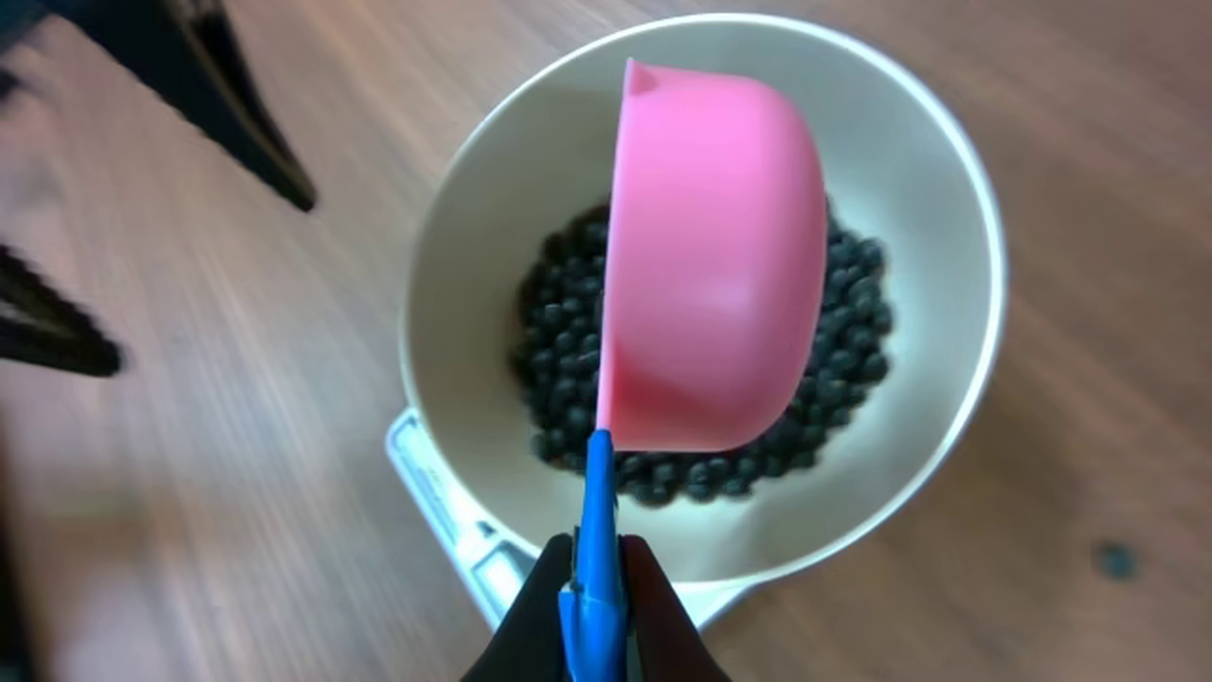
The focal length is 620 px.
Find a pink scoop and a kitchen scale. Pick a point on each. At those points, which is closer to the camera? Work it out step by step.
Pink scoop: pixel (716, 199), depth ≈ 10.4 cm
Kitchen scale: pixel (495, 565), depth ≈ 25.6 cm
Compare the depths: 10.4 < 25.6
Answer: pink scoop
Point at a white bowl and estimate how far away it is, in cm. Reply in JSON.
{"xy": [527, 177], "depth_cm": 22.3}
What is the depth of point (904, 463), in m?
0.150
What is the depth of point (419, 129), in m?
0.354
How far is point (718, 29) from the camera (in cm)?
18.8
